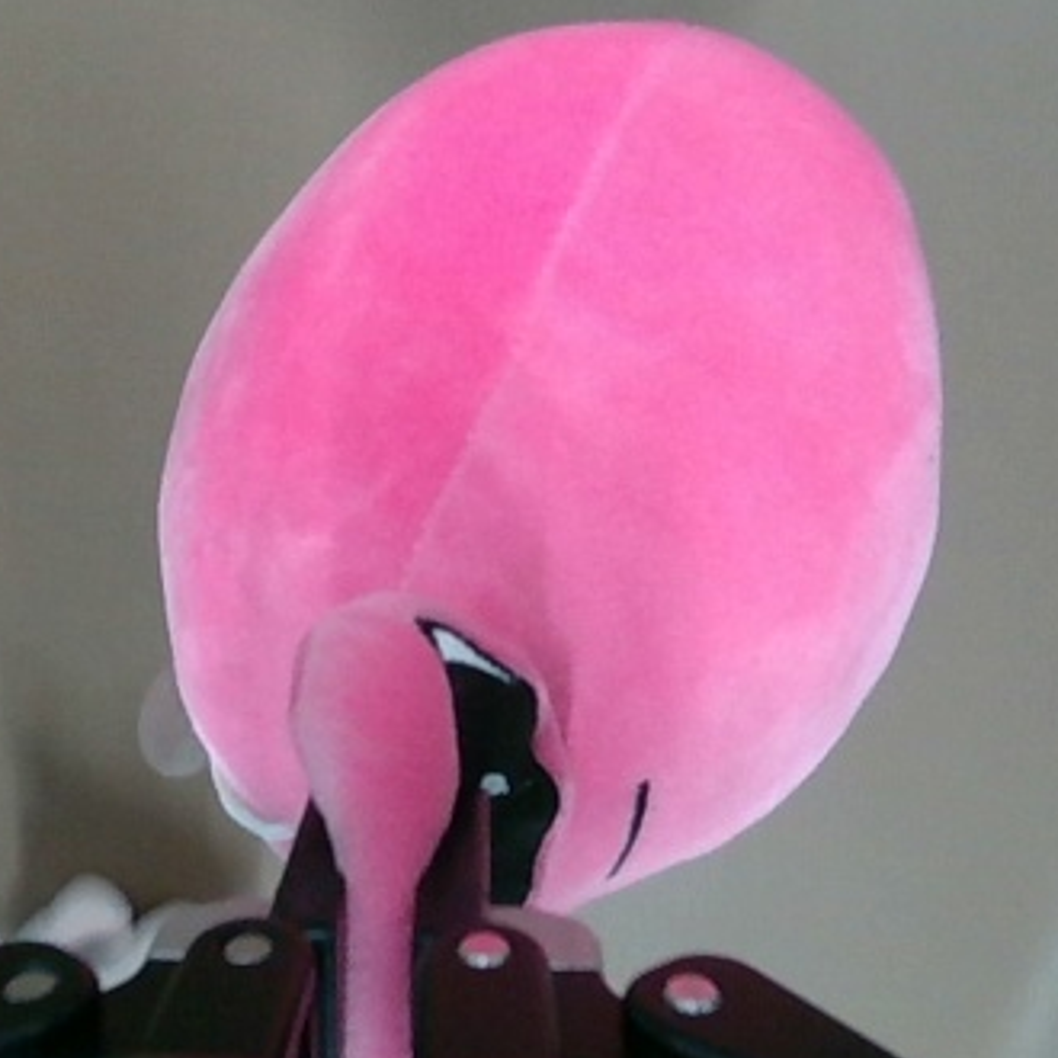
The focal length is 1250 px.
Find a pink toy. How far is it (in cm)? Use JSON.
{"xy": [569, 383], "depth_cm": 17.8}
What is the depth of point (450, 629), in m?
0.16
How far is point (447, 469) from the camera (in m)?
0.17
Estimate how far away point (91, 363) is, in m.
0.53
